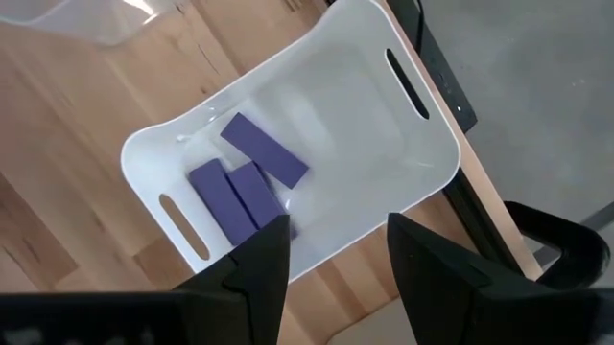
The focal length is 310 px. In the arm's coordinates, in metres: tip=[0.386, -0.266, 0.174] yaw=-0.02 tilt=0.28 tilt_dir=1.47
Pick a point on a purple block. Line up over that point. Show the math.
Purple block: pixel (273, 158)
Spot straight below the gripper: (319, 179)
Offset right in the picture ≈ -0.039 m
Offset up in the picture ≈ 0.018 m
Picture right, in the arm's axes = (cos(yaw), sin(yaw)) = (cos(-0.02), sin(-0.02)) = (1.000, -0.020)
Picture up, in the arm's axes = (-sin(yaw), cos(yaw)) = (0.020, 1.000)
Move = offset right × picture right + offset up × picture up = -0.039 × (1.000, -0.020) + 0.018 × (0.020, 1.000) = (-0.039, 0.019) m
Target = tip + move = (0.386, -0.266) + (-0.039, 0.019) = (0.347, -0.247) m
Length of the move = √((-0.039)² + 0.019²) = 0.043 m
Lined up before the move (within 0.02 m)? 0.043 ≥ 0.02, so no
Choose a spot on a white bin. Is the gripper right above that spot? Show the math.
White bin: pixel (322, 96)
Spot straight below the gripper: (319, 179)
Offset right in the picture ≈ 0.003 m
Offset up in the picture ≈ 0.072 m
Picture right, in the arm's axes = (cos(yaw), sin(yaw)) = (cos(-0.02), sin(-0.02)) = (1.000, -0.020)
Picture up, in the arm's axes = (-sin(yaw), cos(yaw)) = (0.020, 1.000)
Move = offset right × picture right + offset up × picture up = 0.003 × (1.000, -0.020) + 0.072 × (0.020, 1.000) = (0.004, 0.072) m
Target = tip + move = (0.386, -0.266) + (0.004, 0.072) = (0.390, -0.194) m
Length of the move = √(0.004² + 0.072²) = 0.072 m
Lined up (within 0.02 m)? 0.072 ≥ 0.02, so no
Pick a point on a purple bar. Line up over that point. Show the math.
Purple bar: pixel (247, 181)
Spot straight below the gripper: (319, 179)
Offset right in the picture ≈ -0.061 m
Offset up in the picture ≈ -0.001 m
Picture right, in the arm's axes = (cos(yaw), sin(yaw)) = (cos(-0.02), sin(-0.02)) = (1.000, -0.020)
Picture up, in the arm's axes = (-sin(yaw), cos(yaw)) = (0.020, 1.000)
Move = offset right × picture right + offset up × picture up = -0.061 × (1.000, -0.020) + (-0.001) × (0.020, 1.000) = (-0.061, 0.000) m
Target = tip + move = (0.386, -0.266) + (-0.061, 0.000) = (0.325, -0.266) m
Length of the move = √((-0.061)² + 0.000²) = 0.061 m
Lined up before the move (within 0.02 m)? 0.061 ≥ 0.02, so no
